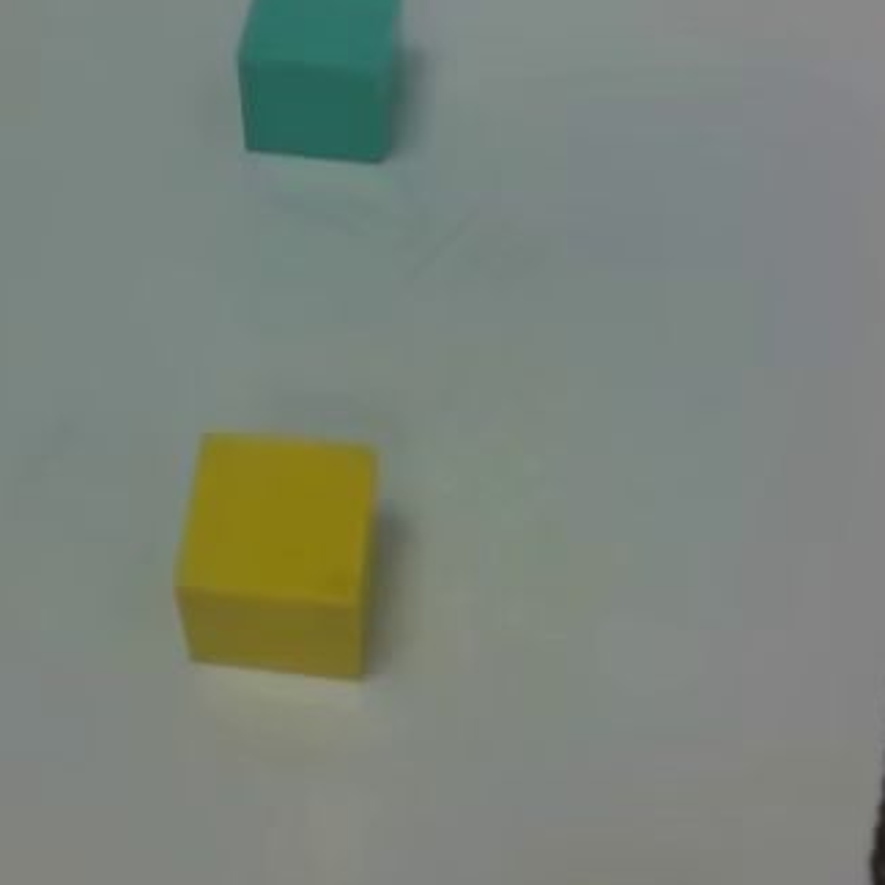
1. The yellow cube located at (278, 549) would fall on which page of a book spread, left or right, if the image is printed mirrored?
Right
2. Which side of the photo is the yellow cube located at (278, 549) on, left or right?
Left
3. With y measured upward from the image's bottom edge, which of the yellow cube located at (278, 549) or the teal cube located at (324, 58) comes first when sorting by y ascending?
The yellow cube
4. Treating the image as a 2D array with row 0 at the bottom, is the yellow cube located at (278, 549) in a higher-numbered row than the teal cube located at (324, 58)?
No
